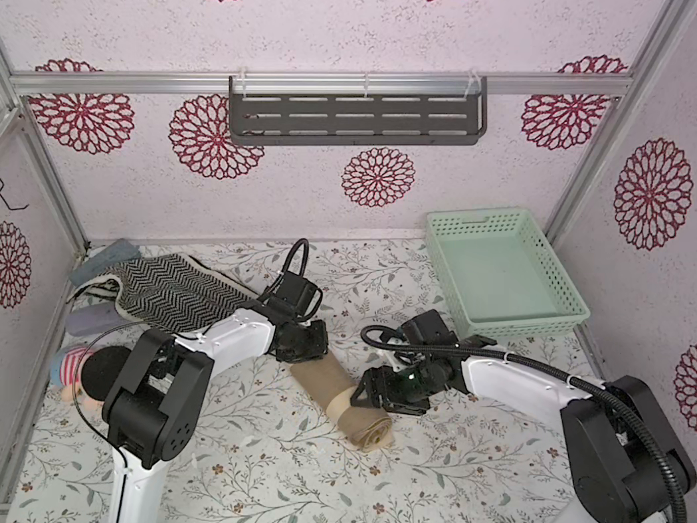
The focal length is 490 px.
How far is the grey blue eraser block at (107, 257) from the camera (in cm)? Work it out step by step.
Endpoints: (78, 270), (136, 244)
Real size: about 14.6 cm
Size in pixels = sqrt((136 - 78)^2 + (270 - 244)^2) = 64 px
Depth = focal length * real size / size in pixels = 490 * 14.6 / 64 = 111.8 cm
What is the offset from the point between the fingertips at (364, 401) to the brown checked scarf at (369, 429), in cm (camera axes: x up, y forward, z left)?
-3.4, -6.0, 0.1
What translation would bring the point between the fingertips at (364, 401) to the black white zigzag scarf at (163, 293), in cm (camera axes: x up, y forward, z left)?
19.8, 15.4, 40.9
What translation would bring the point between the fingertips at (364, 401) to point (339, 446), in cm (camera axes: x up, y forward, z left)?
-8.1, -0.2, 4.5
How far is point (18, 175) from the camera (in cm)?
102.2
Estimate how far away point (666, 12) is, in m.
0.850
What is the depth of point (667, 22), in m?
0.854
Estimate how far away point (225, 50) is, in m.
0.916
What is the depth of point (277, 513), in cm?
83.7
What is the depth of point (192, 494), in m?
0.853
